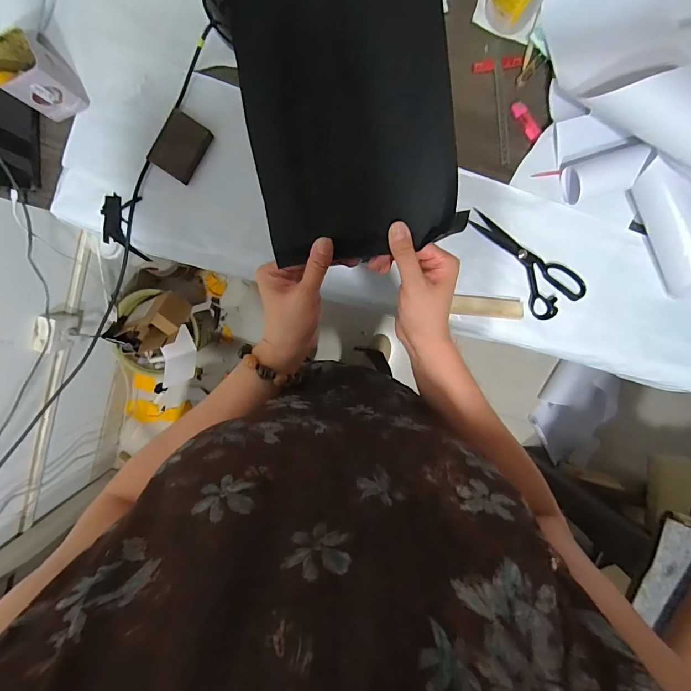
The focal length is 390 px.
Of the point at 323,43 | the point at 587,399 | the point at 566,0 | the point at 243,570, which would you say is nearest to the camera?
the point at 243,570

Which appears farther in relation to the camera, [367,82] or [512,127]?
[512,127]

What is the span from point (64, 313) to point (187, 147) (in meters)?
0.615

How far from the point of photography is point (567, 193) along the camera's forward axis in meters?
0.665

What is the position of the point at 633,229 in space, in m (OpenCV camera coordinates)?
(0.509, -0.205, 0.681)

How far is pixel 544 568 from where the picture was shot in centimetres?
20.7

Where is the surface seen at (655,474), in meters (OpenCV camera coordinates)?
(1.052, 0.435, 1.306)

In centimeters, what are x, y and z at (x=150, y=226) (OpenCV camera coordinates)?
(-34.7, -21.1, 68.6)

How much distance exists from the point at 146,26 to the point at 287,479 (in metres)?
0.768

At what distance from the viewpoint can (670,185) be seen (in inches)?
24.91

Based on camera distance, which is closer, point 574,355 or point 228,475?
point 228,475

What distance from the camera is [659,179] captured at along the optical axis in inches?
25.18

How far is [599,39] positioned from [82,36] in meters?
0.839

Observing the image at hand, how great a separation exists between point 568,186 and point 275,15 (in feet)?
1.817

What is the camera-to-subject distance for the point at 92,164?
65.8 cm

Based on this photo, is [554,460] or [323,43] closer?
[323,43]

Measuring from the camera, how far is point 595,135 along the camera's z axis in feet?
2.157

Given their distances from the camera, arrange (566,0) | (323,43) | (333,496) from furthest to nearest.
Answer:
(566,0)
(323,43)
(333,496)

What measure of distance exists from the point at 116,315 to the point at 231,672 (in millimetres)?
1187

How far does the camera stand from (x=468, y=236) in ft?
2.226

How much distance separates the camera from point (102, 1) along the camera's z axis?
2.057ft

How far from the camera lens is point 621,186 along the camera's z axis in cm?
64.0

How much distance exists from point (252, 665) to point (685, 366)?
2.850 ft
